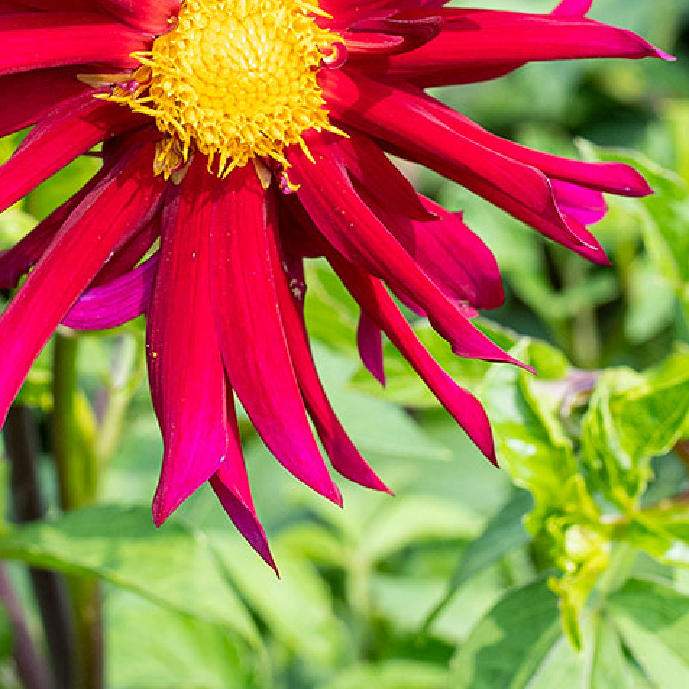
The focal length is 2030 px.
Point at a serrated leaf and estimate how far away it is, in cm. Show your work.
Location: (133, 560)
Endpoints: (12, 531), (243, 607)
Size in the image = sqrt((243 - 12)**2 + (607 - 531)**2) = 243 px
Real size ~ 3.5 cm
Depth = focal length * real size / size in the image = 2030 * 3.5 / 243 = 29.2 cm
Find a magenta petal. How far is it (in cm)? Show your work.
Location: (186, 346)
Endpoints: (162, 523), (194, 161)
Size in the image = sqrt((194 - 162)**2 + (523 - 161)**2) = 363 px
Real size ~ 4.6 cm
Depth = focal length * real size / size in the image = 2030 * 4.6 / 363 = 25.7 cm
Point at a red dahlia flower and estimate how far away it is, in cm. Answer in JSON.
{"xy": [219, 54], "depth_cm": 26.4}
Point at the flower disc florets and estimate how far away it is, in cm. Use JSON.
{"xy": [236, 74], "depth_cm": 26.2}
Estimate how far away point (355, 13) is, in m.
0.266
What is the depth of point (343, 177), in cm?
26.4
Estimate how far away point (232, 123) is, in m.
0.263
